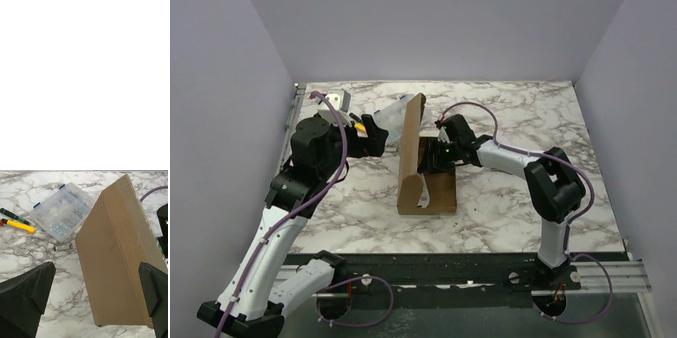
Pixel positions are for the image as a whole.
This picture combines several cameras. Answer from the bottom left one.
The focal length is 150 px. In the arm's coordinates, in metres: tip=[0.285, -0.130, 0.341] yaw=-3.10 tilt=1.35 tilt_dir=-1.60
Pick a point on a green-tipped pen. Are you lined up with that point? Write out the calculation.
Green-tipped pen: pixel (15, 216)
Spot straight below the gripper: (69, 302)
Gap right in the image ≈ -0.195 m
Gap up in the image ≈ 0.250 m
Image right, in the arm's axes = (cos(yaw), sin(yaw)) = (cos(-3.10), sin(-3.10)) = (-0.999, -0.042)
Image up, in the arm's axes = (-sin(yaw), cos(yaw)) = (0.042, -0.999)
Move = gap right · image right + gap up · image up = -0.195 · (-0.999, -0.042) + 0.250 · (0.042, -0.999) = (0.205, -0.242) m
New position = tip + move = (0.285, -0.130) + (0.205, -0.242) = (0.490, -0.372) m
Length of the move = √(0.205² + (-0.242)²) = 0.317 m
Lined up (within 0.02 m)? 0.317 ≥ 0.02, so no
